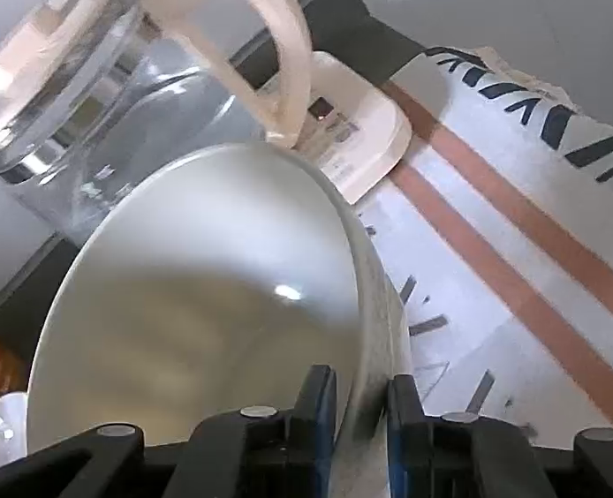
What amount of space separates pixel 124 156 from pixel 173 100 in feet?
0.132

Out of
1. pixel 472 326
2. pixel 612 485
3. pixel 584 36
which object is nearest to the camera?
pixel 612 485

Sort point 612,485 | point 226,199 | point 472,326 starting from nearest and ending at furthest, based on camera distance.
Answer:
1. point 612,485
2. point 226,199
3. point 472,326

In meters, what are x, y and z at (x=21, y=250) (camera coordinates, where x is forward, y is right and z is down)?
(0.525, -0.244, 0.002)

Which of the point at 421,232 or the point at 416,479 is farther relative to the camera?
the point at 421,232

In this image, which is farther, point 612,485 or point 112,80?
point 112,80

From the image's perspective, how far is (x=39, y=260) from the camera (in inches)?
20.66

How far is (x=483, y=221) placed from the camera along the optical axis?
0.339 meters

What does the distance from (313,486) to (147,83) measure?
27.6 centimetres

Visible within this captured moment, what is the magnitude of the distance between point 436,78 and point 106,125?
21.6 cm

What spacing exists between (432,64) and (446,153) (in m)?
0.087

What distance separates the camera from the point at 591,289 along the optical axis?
277 millimetres

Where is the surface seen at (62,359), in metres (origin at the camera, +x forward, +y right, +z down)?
(0.209, -0.083, 0.037)

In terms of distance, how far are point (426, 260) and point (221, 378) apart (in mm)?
168

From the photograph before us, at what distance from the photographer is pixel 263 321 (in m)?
0.211

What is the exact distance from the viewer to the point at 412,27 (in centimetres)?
55.7

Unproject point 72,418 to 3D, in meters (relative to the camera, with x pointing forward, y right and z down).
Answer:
(0.202, -0.077, 0.056)

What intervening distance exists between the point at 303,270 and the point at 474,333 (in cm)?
13.7

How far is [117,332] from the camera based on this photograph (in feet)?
0.709

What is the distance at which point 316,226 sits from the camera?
18.7 centimetres

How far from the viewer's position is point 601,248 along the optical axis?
28.4 cm

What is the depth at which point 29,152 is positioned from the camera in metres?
0.318

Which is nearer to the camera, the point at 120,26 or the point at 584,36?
the point at 120,26
